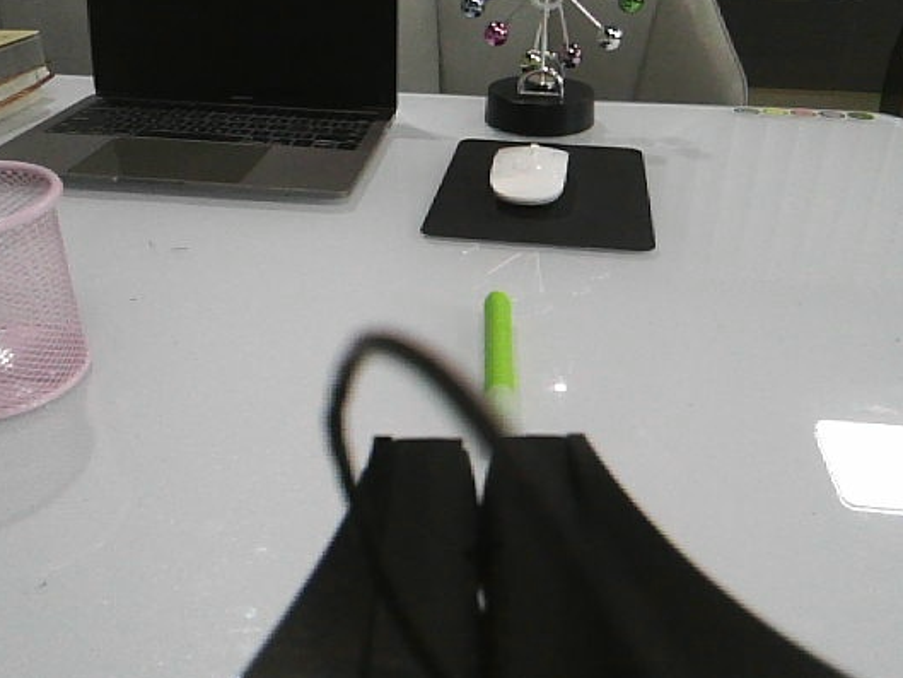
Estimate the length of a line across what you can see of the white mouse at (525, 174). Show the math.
Real size: about 5.7 cm
Edges: (490, 174), (565, 174)
Size in the image = 565 - 490 = 75 px
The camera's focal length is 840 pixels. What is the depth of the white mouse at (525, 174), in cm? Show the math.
Distance = focal length * real size / size in the image = 840 * 5.7 / 75 = 63.8 cm
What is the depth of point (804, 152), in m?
0.756
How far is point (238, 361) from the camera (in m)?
0.449
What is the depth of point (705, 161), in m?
0.730
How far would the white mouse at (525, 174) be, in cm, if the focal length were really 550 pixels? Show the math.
Distance = focal length * real size / size in the image = 550 * 5.7 / 75 = 41.8 cm
